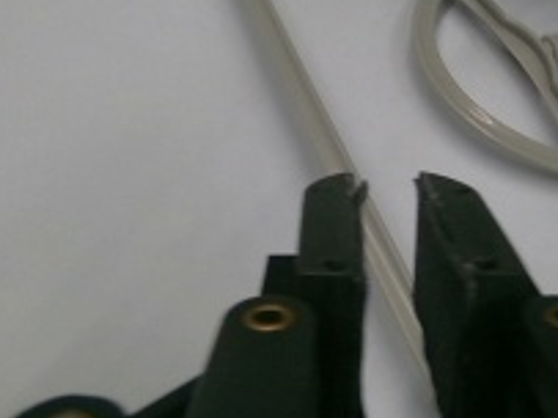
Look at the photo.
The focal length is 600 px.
Pixel <306, 28> from pixel <339, 235>, distance (centimetres)? -> 19.4
Please tell me whether pixel <457, 240> or pixel <243, 20> is farther from the camera. -> pixel <243, 20>
What depth would a depth sensor at the camera report for pixel <339, 235> (centimetres)? -> 8.9
How far back from the lens is pixel <237, 394> (centimetres)? -> 6.2
Is pixel <289, 45> or is pixel <474, 413> the farther one from the camera? -> pixel <289, 45>
